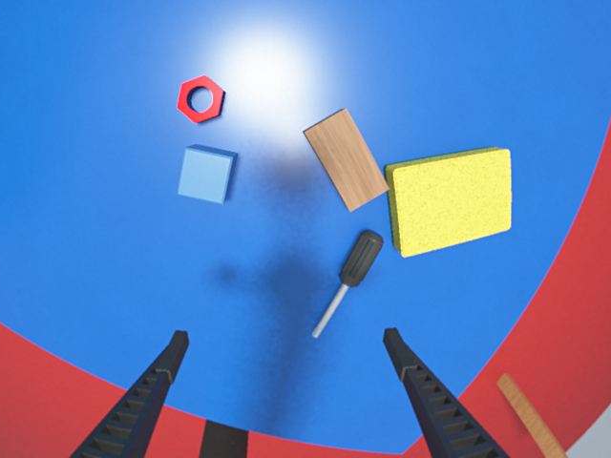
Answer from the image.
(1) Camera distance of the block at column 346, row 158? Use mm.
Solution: roughly 237 mm
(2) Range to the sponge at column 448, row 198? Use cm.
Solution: roughly 25 cm
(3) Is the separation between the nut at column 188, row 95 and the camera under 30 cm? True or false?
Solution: true
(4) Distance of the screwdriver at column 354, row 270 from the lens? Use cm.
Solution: roughly 27 cm
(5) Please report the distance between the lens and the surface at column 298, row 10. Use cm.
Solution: roughly 22 cm
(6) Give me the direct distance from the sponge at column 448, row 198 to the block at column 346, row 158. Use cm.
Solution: roughly 9 cm
